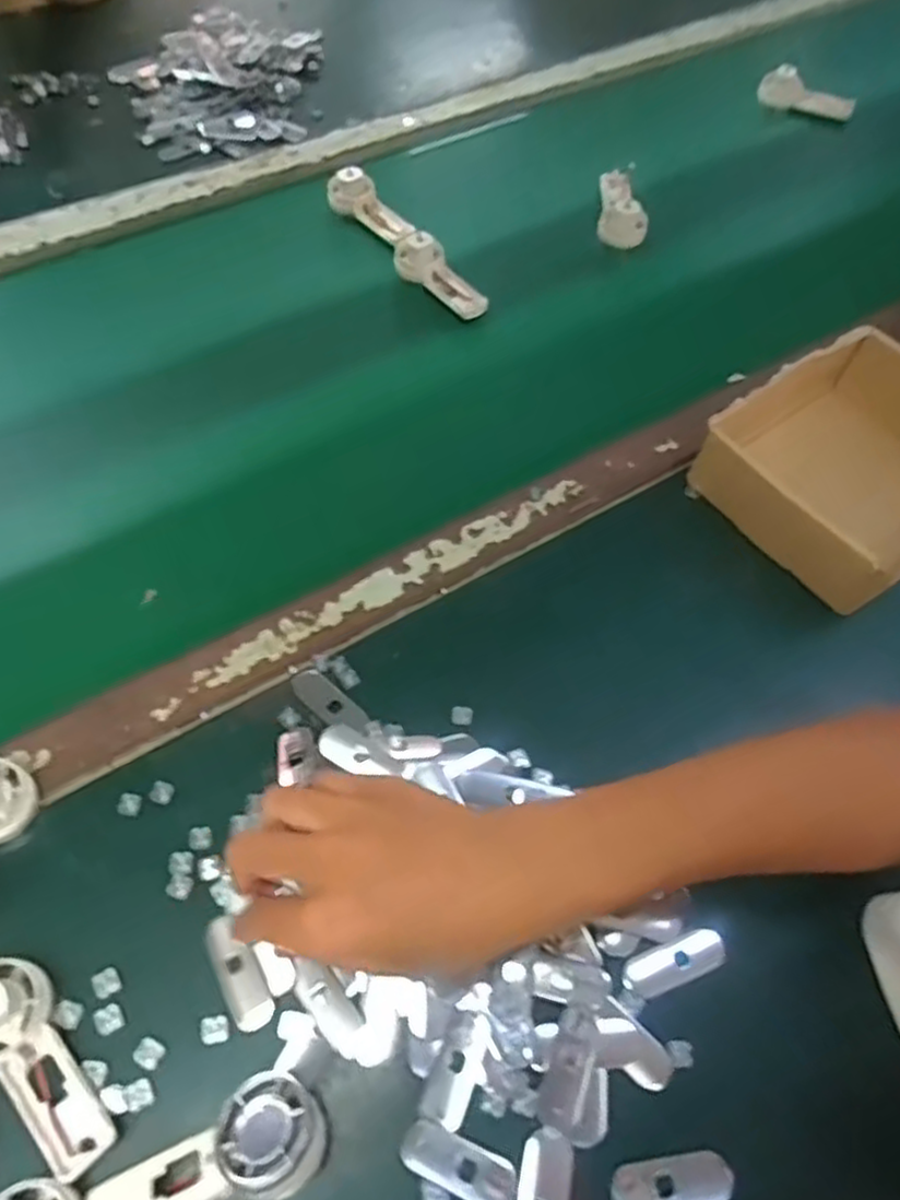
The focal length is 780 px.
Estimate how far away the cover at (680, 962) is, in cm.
37.3
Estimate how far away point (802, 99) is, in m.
0.77
